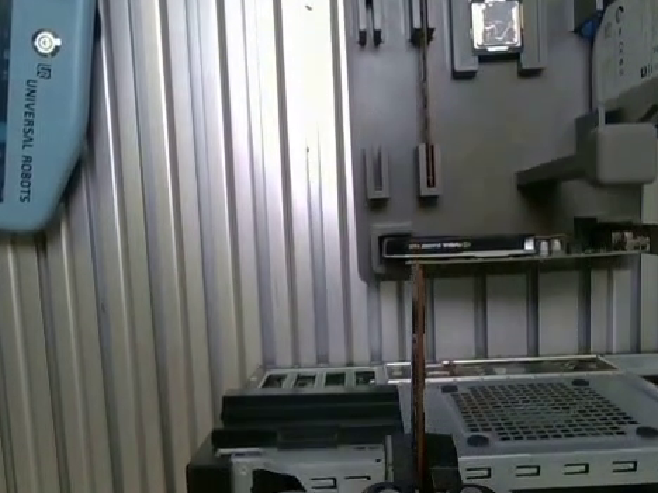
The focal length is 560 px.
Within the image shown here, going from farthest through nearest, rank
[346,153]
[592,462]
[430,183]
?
[346,153]
[430,183]
[592,462]

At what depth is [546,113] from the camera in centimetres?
38.9

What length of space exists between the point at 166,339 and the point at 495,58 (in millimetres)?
310

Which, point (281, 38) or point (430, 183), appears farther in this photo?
point (281, 38)

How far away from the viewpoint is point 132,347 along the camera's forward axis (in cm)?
41.7

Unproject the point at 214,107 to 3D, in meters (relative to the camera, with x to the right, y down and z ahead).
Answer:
(-0.080, -0.098, 0.407)

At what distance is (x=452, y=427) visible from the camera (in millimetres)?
270

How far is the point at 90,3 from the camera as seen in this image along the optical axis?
0.380 metres

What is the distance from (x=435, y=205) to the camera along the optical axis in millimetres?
394

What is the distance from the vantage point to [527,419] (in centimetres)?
27.5

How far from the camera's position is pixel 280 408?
271mm

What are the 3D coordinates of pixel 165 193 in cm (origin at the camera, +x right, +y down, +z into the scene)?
(-11.6, -3.8, 41.0)

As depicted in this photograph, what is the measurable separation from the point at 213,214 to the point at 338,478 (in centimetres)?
22.9

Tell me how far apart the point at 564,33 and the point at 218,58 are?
0.799 ft

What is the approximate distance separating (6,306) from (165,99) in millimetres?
191

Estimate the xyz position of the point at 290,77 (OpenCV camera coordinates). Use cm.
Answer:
(-2.7, -11.9, 40.4)

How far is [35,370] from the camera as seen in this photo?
41.8 centimetres

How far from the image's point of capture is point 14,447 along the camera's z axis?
422 millimetres

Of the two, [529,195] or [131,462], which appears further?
[131,462]

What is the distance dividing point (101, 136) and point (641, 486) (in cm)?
40.2

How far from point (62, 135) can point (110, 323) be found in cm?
13.4

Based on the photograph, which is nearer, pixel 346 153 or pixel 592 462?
pixel 592 462

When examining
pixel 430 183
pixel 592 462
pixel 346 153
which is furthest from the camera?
pixel 346 153
